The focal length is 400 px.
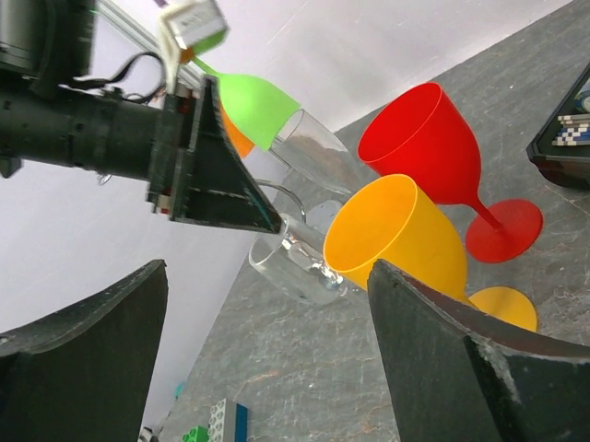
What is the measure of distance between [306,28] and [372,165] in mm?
524

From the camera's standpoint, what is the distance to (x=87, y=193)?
79.3 cm

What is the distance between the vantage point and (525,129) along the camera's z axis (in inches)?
18.23

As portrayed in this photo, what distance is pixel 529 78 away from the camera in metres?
0.506

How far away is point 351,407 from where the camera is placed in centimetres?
41.9

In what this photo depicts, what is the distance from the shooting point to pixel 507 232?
396 mm

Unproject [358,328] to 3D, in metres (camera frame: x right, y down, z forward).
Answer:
(0.074, 0.128, 0.480)

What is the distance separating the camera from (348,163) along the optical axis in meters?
0.435

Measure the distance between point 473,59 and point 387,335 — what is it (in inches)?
24.99

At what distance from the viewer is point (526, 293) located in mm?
349

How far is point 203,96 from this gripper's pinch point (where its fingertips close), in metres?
0.154

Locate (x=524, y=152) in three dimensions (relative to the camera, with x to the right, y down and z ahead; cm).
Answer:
(24.7, -7.4, 44.3)

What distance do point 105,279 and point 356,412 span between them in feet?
1.925

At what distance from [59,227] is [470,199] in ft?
2.400

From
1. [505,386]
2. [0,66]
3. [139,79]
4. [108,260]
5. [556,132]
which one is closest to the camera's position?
[505,386]

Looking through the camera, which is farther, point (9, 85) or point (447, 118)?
point (447, 118)

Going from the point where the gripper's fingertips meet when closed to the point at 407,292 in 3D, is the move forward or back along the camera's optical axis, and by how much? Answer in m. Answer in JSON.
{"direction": "back", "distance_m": 0.039}

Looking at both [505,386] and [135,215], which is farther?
[135,215]

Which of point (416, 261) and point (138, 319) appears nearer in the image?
point (138, 319)

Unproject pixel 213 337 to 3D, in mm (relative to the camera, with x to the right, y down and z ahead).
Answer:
(-161, 230, 774)

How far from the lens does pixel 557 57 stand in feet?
1.612

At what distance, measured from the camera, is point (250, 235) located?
0.983 meters

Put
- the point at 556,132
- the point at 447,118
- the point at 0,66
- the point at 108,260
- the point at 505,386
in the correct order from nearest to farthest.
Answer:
the point at 505,386 < the point at 0,66 < the point at 447,118 < the point at 556,132 < the point at 108,260

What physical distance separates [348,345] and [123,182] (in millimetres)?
610

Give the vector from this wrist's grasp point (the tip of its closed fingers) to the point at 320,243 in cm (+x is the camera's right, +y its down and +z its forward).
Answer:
(3.3, 0.4, 22.3)

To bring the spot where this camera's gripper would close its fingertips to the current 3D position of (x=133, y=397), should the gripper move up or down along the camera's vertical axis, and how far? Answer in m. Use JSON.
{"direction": "down", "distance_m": 0.032}

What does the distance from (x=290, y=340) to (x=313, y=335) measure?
0.049m
